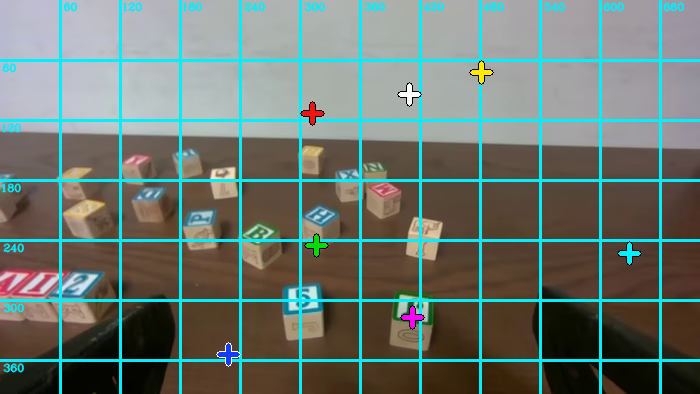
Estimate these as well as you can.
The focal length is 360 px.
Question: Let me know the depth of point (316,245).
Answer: 37.2 cm

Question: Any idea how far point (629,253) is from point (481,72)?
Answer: 32.3 cm

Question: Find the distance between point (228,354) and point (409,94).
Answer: 46.1 cm

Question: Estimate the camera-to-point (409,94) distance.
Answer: 57.6 cm

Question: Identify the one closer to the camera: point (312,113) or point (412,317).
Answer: point (412,317)

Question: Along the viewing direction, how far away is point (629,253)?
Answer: 36.7 cm

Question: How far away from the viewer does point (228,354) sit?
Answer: 26.7 cm

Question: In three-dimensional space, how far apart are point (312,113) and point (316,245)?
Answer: 29.9 cm

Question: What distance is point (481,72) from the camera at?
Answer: 55.1 cm

